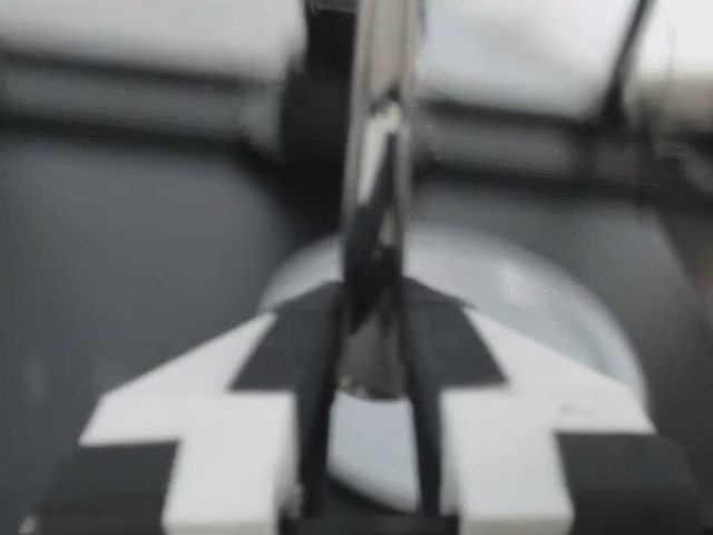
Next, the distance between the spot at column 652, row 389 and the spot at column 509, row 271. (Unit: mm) 144 mm.
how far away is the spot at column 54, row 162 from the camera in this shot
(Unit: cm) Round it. 66 cm.
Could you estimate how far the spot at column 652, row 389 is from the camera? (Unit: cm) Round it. 51 cm.
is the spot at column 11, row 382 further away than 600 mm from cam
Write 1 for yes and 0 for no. 0
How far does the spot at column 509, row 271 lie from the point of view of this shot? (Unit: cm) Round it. 59 cm.
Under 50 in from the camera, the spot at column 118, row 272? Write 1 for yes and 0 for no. 1
